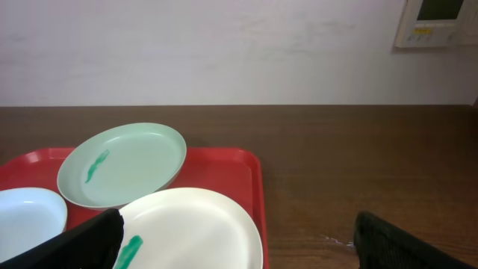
Prompt: Along the image's horizontal axis, which side of the jaws does the plate at (191, 230) fall on?
Response: Left.

Prompt: Which lateral side of the fingertips, as seen in the photo, is the red tray at (221, 169) on?
Response: Left.

Prompt: Toward the red tray at (221, 169) in the image: is the plate at (191, 230) moved up or down?
Response: Up.

